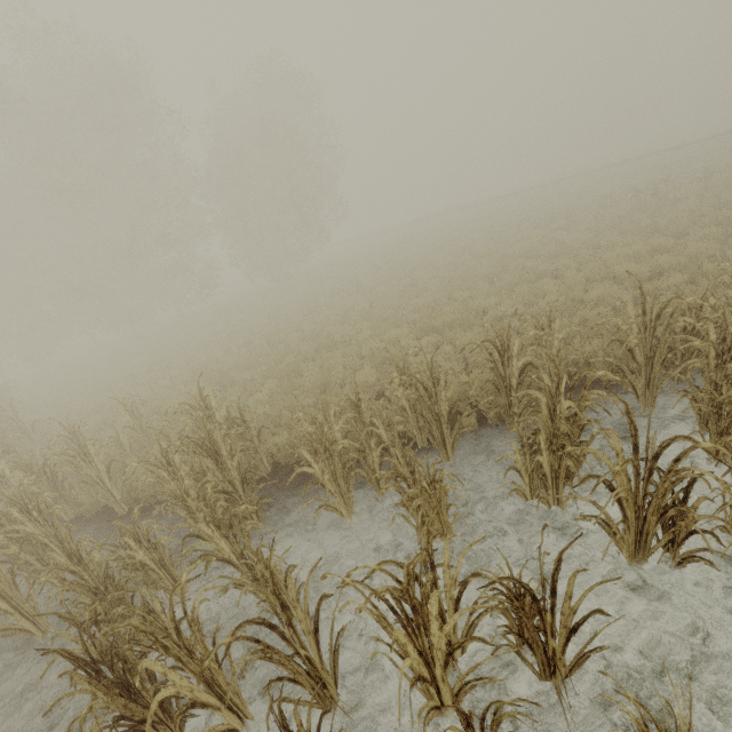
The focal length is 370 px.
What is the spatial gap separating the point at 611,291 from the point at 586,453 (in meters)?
5.52

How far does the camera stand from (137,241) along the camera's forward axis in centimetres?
2244

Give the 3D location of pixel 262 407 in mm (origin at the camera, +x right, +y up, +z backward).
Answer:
(-2278, -919, -8055)

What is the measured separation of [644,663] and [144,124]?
30271mm

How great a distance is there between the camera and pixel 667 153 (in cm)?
2845

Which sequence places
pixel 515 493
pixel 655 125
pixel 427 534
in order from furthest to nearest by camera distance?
pixel 655 125
pixel 515 493
pixel 427 534

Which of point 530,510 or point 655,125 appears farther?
point 655,125

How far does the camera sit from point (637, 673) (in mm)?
2986

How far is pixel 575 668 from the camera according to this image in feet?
9.30

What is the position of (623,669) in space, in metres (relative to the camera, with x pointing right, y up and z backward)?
(2.13, -2.51, -3.03)

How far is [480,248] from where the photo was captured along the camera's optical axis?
1789cm

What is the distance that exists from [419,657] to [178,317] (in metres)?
31.1

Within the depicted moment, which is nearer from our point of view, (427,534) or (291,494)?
(427,534)

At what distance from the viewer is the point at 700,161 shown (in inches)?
825

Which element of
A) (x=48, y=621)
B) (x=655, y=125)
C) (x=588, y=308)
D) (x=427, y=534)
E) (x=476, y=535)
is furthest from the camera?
(x=655, y=125)

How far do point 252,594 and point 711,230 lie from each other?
44.5 feet

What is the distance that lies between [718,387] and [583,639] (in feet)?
10.8

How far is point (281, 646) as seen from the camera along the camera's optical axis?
3.94 m

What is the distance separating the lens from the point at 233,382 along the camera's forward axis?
11234 millimetres

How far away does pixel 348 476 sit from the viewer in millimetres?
5512

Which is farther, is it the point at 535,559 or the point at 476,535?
the point at 476,535
